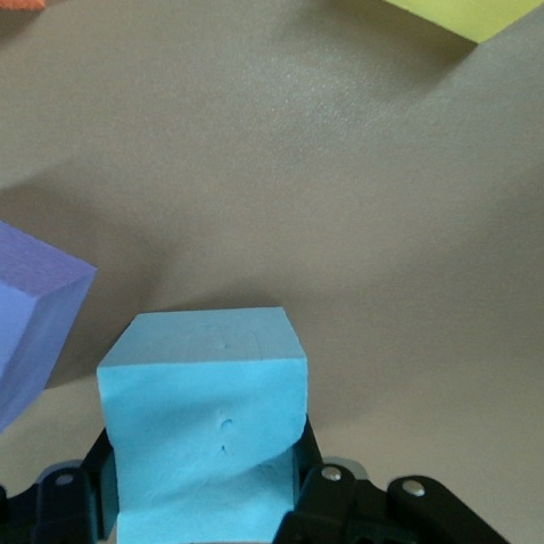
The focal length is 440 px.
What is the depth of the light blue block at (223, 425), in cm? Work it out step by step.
Physical span ≈ 5.7 cm
Endpoints: (107, 430), (303, 423)
Span in the image = √((303 − 107)² + (430 − 423)²) = 196 px
Distance = focal length × physical span ÷ span in the image = 440 × 5.7 ÷ 196 = 12.8 cm
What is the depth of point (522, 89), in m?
0.171
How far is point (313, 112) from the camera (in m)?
0.171
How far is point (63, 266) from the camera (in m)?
0.159
